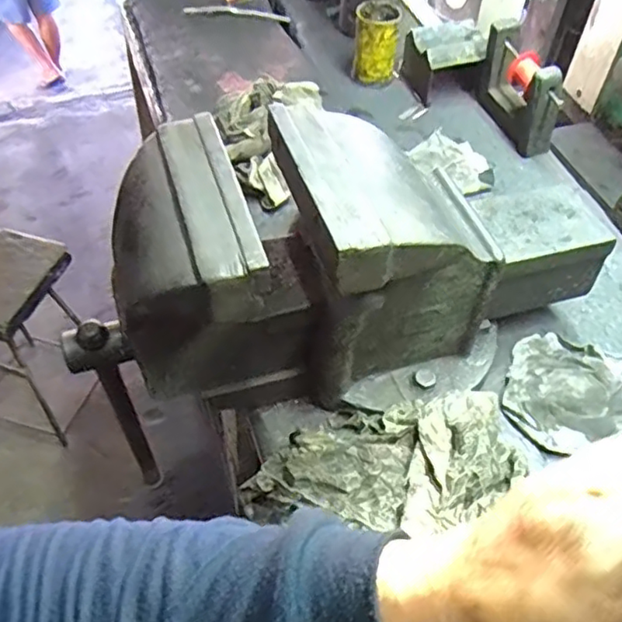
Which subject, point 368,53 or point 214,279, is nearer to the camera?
point 214,279

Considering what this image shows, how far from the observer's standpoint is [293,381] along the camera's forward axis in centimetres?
65.7

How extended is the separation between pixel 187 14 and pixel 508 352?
2.979 ft

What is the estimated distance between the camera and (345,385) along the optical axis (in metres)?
0.651

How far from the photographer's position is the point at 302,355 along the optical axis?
62.8 cm

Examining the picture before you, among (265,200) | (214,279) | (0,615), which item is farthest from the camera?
(265,200)

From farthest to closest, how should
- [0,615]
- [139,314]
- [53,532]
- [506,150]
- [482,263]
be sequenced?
[506,150] → [482,263] → [139,314] → [53,532] → [0,615]

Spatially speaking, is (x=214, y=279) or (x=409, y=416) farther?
(x=409, y=416)

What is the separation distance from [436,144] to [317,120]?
0.448m

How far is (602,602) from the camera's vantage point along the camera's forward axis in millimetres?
167

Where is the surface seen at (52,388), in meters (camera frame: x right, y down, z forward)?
(-0.653, 0.199, 1.597)

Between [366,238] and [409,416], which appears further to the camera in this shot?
[409,416]

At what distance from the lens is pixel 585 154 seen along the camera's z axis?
48.06 inches

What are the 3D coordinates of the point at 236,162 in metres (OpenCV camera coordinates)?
(-0.107, -0.214, 0.911)

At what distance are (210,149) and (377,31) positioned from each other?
62.8 cm

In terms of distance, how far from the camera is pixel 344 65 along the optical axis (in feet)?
3.754

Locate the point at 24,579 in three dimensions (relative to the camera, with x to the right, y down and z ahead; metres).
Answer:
(-0.124, 0.116, 0.269)

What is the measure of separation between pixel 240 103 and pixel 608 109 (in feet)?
5.975

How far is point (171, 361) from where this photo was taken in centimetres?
58.5

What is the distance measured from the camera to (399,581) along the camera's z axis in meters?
0.212

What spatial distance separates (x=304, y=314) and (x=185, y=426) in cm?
112.2

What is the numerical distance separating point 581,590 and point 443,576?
0.159ft

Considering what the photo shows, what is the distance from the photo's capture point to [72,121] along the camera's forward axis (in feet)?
7.451
